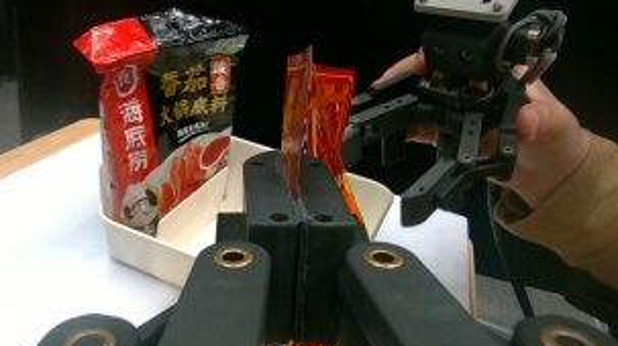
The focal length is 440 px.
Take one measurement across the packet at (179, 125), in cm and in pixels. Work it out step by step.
Actual size ≈ 15.7 cm
Opposite edges: (155, 12), (193, 191)
Size in pixels = √((193 - 155)² + (191 - 12)²) = 183 px
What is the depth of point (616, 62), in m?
0.715
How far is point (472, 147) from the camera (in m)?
0.251
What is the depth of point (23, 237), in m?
0.413
